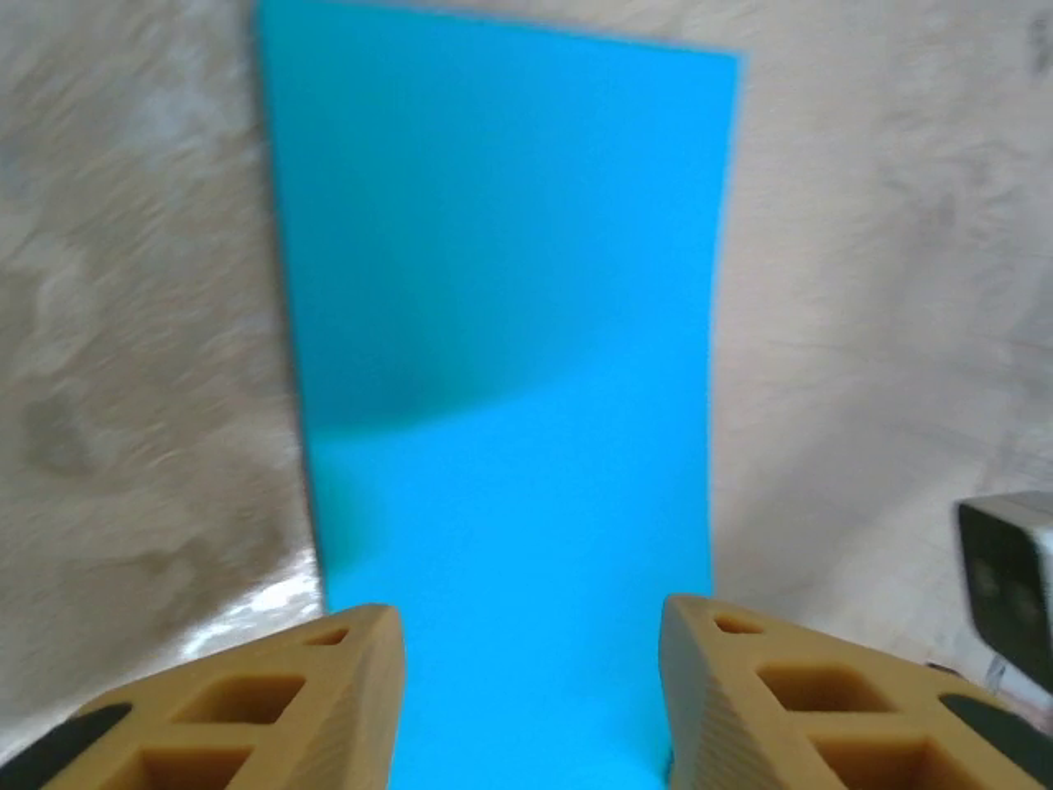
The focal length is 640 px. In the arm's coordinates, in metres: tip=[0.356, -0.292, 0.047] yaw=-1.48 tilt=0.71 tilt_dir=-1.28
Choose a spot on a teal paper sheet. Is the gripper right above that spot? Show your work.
Teal paper sheet: pixel (499, 190)
Spot straight below the gripper: (421, 541)
Offset right in the picture ≈ 0.016 m
Offset up in the picture ≈ 0.060 m
Picture right, in the arm's axes = (cos(yaw), sin(yaw)) = (cos(-1.48), sin(-1.48)) = (0.091, -0.996)
Picture up, in the arm's axes = (-sin(yaw), cos(yaw)) = (0.996, 0.091)
Move = offset right · picture right + offset up · picture up = 0.016 · (0.091, -0.996) + 0.060 · (0.996, 0.091) = (0.061, -0.010) m
Goal = tip + move = (0.356, -0.292) + (0.061, -0.010) = (0.417, -0.302) m
Length of the move = √(0.061² + (-0.010)²) = 0.062 m
Lined up (within 0.02 m)? 0.062 ≥ 0.02, so no
